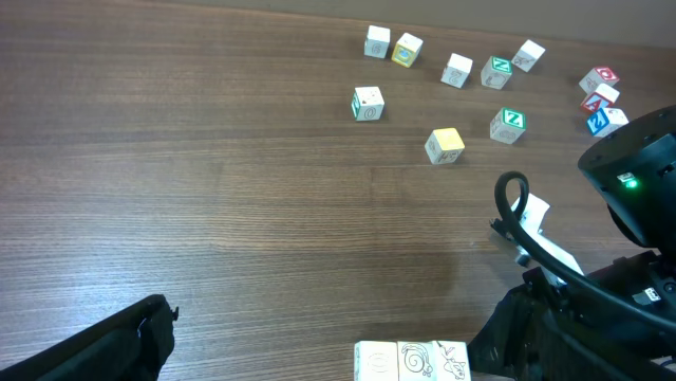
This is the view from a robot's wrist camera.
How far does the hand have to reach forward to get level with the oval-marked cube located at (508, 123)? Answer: 34.7 centimetres
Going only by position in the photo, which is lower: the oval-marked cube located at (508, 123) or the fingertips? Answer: the fingertips
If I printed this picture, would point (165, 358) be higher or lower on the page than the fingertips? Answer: lower
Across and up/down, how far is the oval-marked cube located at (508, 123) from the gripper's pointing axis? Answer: 21.0 centimetres to the right, 3.8 centimetres down
